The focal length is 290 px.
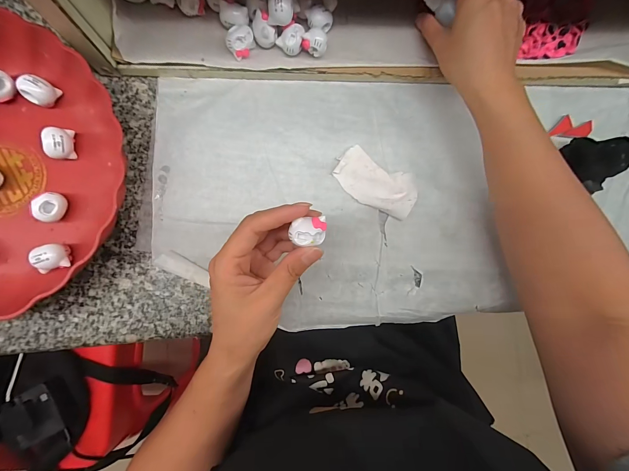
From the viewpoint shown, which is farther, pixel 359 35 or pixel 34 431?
pixel 34 431

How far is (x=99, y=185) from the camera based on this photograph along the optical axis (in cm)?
27.3

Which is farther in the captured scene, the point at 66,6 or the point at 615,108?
the point at 615,108

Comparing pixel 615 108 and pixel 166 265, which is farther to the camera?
pixel 615 108

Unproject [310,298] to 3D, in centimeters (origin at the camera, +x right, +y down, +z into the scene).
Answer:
(-0.4, 6.0, 27.8)

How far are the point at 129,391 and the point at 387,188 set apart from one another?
604 millimetres

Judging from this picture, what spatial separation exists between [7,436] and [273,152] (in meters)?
0.586

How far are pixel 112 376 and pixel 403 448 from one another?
0.552 meters

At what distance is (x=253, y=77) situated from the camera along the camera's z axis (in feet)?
0.942

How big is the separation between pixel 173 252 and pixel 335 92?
0.719 feet

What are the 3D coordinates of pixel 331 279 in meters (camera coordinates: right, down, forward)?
(0.017, 0.043, 0.281)

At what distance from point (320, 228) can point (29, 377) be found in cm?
58.9

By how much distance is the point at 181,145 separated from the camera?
273mm

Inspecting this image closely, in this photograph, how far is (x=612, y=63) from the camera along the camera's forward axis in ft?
0.960

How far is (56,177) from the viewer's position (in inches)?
10.61

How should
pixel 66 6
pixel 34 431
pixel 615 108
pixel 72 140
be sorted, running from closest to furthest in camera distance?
pixel 66 6, pixel 72 140, pixel 615 108, pixel 34 431

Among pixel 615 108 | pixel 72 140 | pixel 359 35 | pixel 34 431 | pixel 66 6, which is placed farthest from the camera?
pixel 34 431

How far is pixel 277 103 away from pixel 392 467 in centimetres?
30.6

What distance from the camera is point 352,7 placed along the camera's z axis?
0.960ft

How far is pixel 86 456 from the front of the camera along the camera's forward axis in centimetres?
49.0

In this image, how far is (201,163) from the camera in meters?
0.276

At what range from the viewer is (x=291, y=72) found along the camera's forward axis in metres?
0.285

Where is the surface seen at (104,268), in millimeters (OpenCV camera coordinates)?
(-188, 30, 269)
